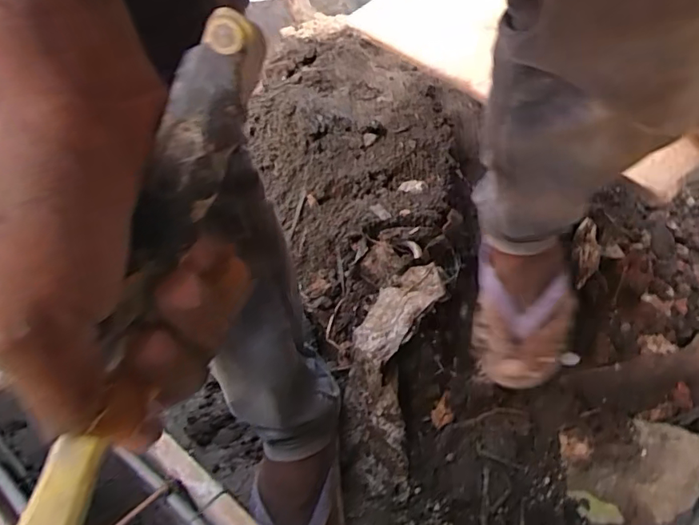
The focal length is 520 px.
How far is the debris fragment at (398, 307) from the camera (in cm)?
60.7
